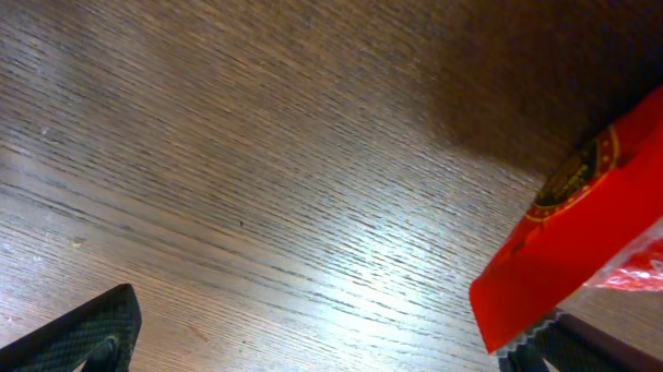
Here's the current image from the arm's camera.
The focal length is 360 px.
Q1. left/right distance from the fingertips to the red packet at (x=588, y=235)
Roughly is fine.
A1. Right: 2 in.

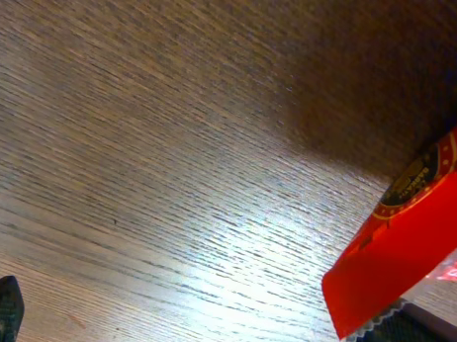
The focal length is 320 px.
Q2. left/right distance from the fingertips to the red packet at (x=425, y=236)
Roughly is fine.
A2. Right: 2 in.

